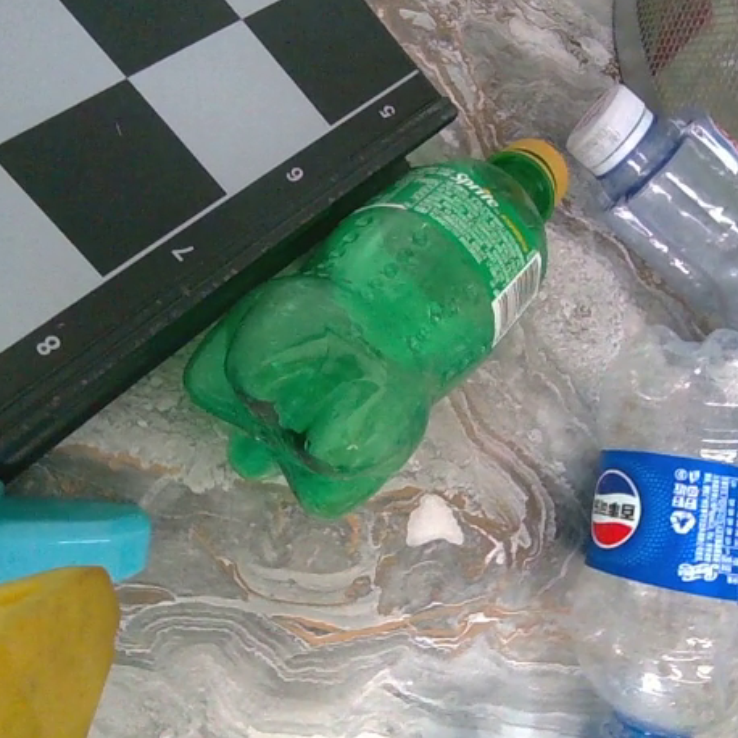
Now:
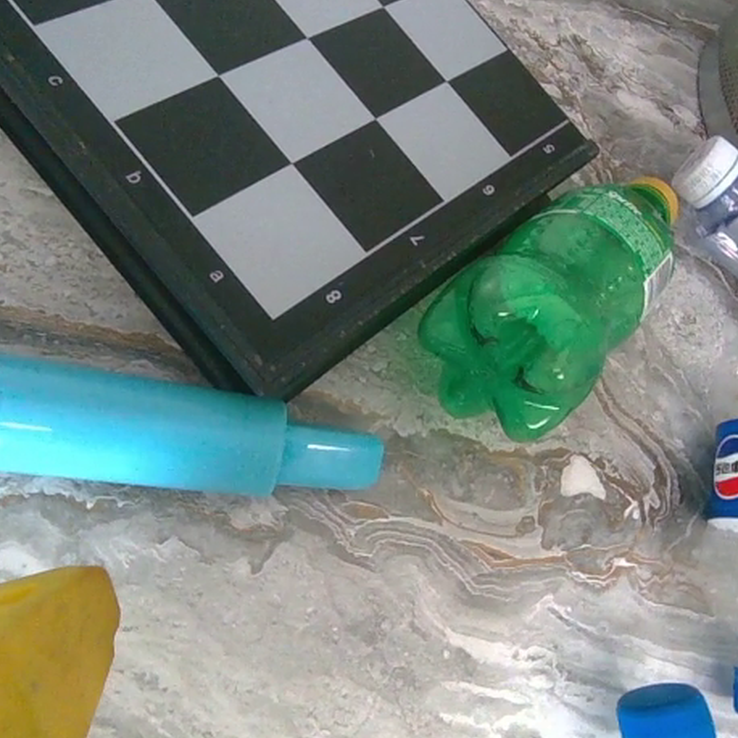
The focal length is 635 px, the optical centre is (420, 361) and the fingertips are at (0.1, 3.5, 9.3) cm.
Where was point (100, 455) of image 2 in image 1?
out of view
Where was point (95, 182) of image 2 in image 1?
out of view
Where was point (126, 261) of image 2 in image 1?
out of view
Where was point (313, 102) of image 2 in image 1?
[26, 56]
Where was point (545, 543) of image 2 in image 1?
[383, 607]
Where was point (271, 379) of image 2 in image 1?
out of view
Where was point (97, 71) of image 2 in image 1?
out of view
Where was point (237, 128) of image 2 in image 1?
out of view
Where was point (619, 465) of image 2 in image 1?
[482, 500]
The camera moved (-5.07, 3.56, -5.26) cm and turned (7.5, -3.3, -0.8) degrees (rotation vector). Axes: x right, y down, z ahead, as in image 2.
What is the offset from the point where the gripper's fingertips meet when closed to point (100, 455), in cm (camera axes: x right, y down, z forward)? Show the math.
Same point in image 1: out of view, so can't triangulate
Depth by eye ~ 17.5 cm
Right of the camera = (x - centre x) * depth / focal length = (100 - 420) * 17.5 / 635 = -8.8 cm
Down from the camera = (y - centre y) * depth / focal length = (455 - 361) * 17.5 / 635 = 2.6 cm
Offset = (right, down, depth) - fingertips = (-8.8, 2.6, 17.5) - (0.1, 3.5, 9.3) = (-8.9, -0.9, 8.2) cm
If I closed now, would that point be between the fingertips? no
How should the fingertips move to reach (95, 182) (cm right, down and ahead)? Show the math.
Same point in image 1: out of view, so can't triangulate
Depth by eye ~ 18.7 cm
Right of the camera = (x - centre x) * depth / focal length = (95 - 420) * 18.7 / 635 = -9.6 cm
Down from the camera = (y - centre y) * depth / focal length = (182 - 361) * 18.7 / 635 = -5.3 cm
Offset = (right, down, depth) - fingertips = (-9.6, -5.3, 18.7) - (0.1, 3.5, 9.3) = (-9.7, -8.8, 9.4) cm
If I closed now, would that point be between the fingertips? no
